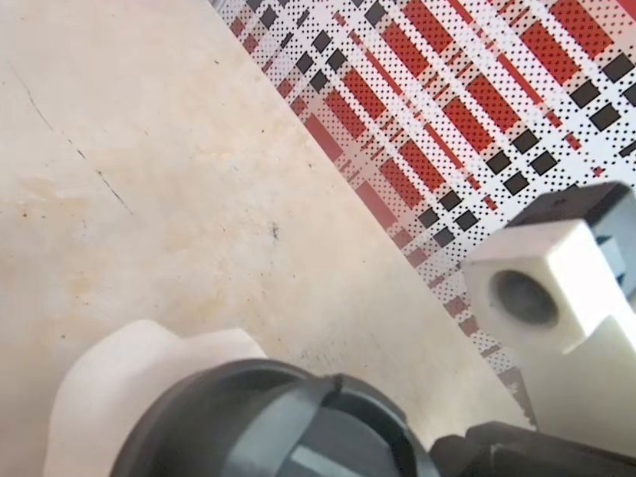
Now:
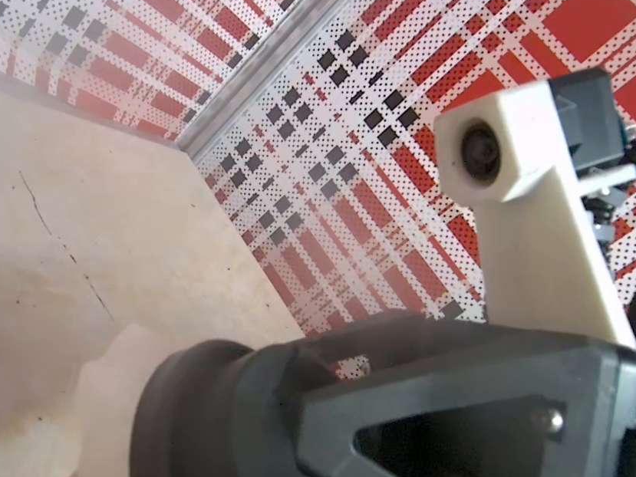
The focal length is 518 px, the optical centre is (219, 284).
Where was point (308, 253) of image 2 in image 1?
[355, 96]
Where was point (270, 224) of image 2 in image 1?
[309, 67]
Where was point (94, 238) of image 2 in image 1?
[104, 124]
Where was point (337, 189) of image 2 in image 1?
[385, 12]
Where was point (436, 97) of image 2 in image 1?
out of view
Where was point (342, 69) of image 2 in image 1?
out of view
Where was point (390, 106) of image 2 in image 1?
out of view
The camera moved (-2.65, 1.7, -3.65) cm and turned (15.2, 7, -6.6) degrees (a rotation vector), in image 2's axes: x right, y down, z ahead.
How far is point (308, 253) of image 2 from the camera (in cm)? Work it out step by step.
Same point in image 1: (355, 96)
Lens distortion: small, but non-square pixels can throw off triangulation
Depth by eye ≈ 77.8 cm
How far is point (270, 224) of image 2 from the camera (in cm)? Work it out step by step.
Same point in image 1: (309, 67)
Lens distortion: small, but non-square pixels can throw off triangulation
Depth by eye ≈ 80.7 cm
